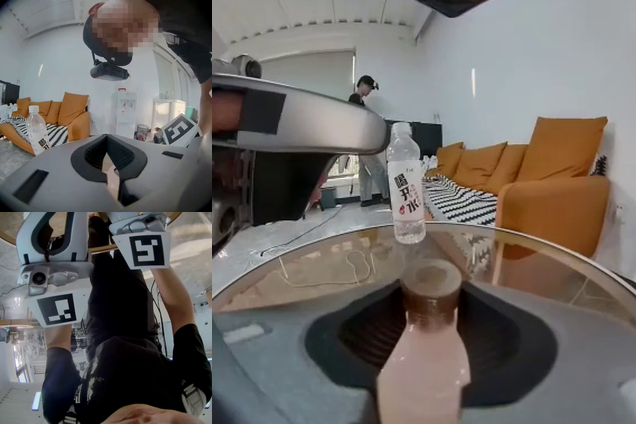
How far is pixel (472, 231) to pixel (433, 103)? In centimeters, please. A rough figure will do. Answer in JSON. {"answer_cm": 246}
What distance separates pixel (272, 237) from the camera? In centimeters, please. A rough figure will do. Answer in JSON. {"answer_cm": 147}
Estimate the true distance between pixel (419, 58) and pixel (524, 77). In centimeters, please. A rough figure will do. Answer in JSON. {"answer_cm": 242}
